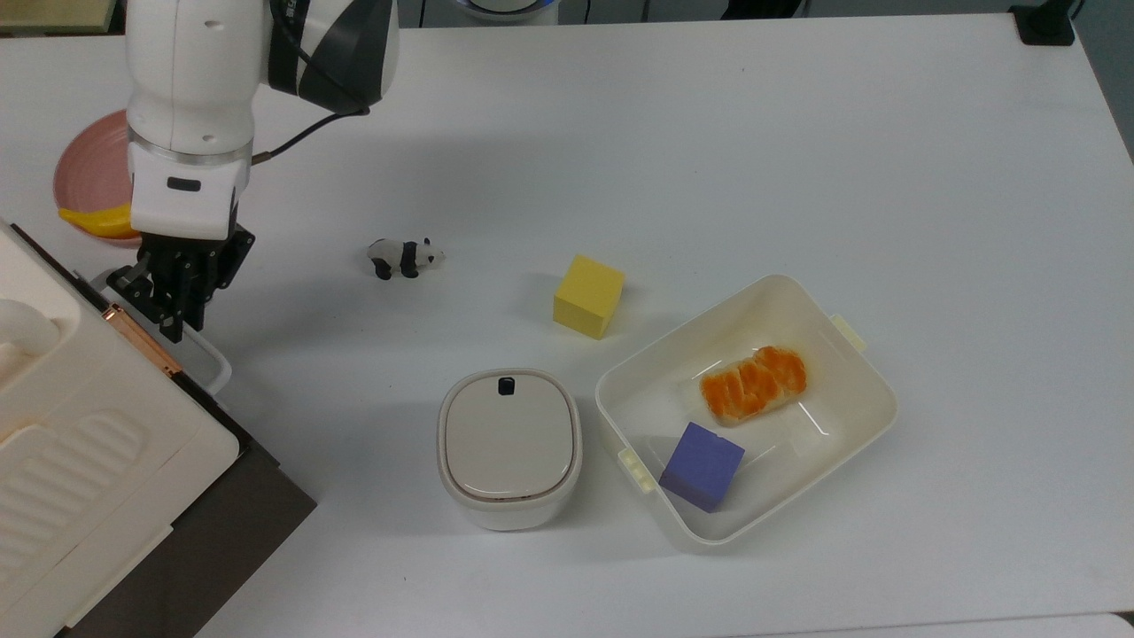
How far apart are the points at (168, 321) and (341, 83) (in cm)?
27.2
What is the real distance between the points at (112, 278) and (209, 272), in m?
0.078
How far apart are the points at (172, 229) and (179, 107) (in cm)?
8.4
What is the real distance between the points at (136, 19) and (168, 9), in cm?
2.8
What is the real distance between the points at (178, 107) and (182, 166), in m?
0.046
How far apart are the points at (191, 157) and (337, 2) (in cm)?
15.9
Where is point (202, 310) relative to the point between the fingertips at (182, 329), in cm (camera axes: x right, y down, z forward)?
2.3, -1.7, -0.9
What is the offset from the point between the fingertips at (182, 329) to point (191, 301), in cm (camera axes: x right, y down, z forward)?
1.5, -2.5, -1.3
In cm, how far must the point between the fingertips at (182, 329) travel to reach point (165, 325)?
3.2
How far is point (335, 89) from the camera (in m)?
0.612
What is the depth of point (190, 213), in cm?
55.3
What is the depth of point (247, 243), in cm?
72.2
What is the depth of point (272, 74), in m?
0.611
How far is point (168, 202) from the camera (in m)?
0.551
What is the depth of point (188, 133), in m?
0.552
